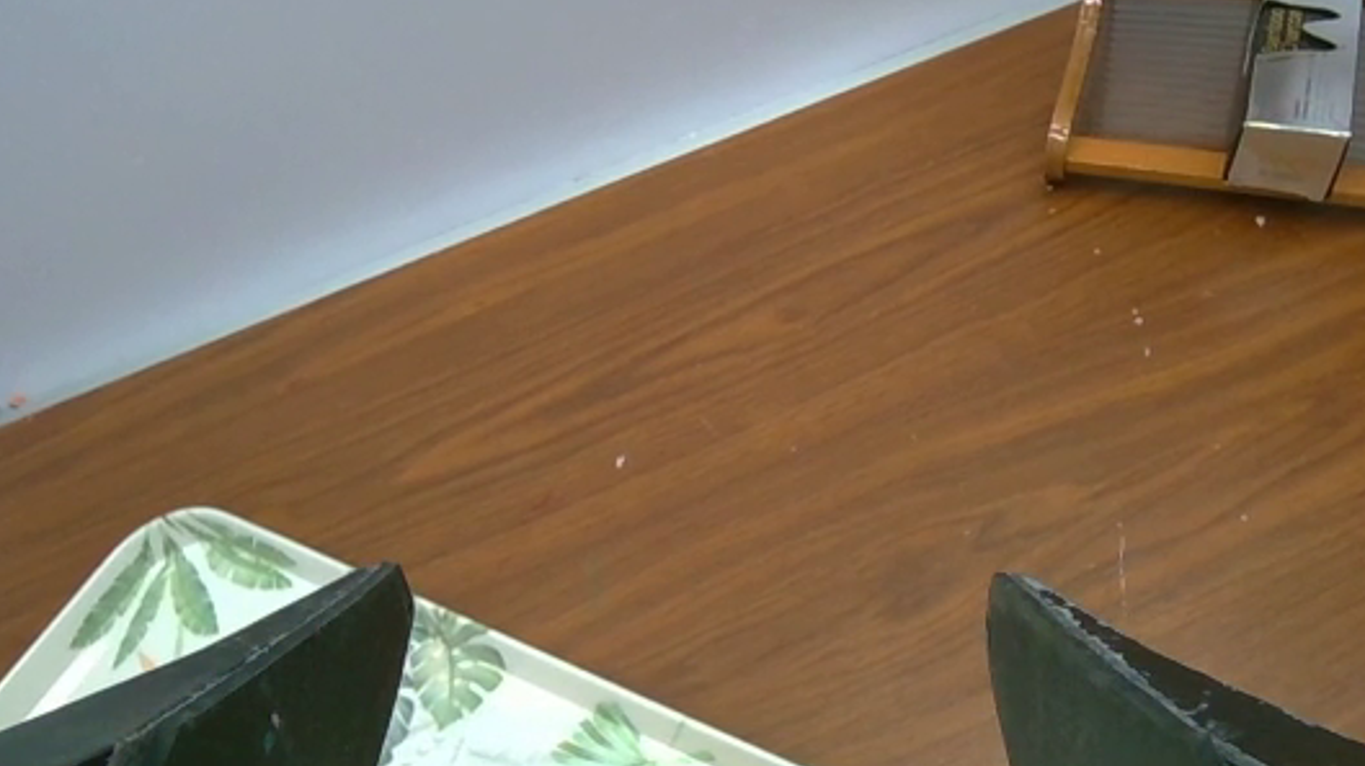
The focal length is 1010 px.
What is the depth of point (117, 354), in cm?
63.2
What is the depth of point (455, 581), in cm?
48.4
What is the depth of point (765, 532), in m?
0.470
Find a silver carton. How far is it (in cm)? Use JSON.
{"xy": [1304, 47], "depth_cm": 50.3}
